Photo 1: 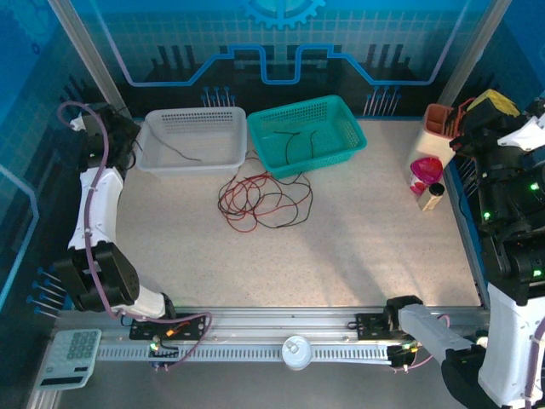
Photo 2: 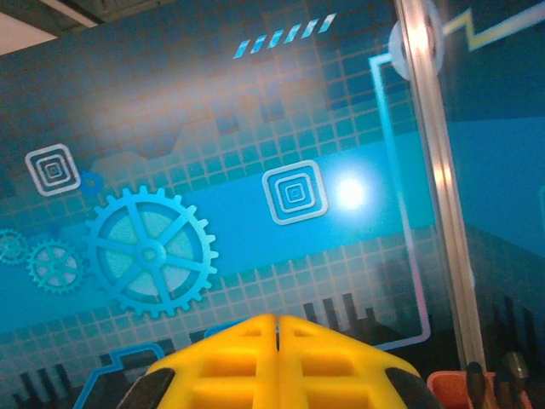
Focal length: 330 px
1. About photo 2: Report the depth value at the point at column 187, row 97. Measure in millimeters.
About 627 mm.
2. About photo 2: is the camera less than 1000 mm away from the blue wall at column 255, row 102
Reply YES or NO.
YES.
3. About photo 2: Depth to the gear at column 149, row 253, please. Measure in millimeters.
About 697 mm.
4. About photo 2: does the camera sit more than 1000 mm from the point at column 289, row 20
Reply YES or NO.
NO.
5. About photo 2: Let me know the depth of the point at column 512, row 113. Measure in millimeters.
About 417 mm.
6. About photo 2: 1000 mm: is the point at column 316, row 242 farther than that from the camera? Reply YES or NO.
NO.
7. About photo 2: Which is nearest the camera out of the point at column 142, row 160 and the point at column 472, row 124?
The point at column 472, row 124.
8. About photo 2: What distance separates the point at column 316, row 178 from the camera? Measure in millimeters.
About 657 mm.
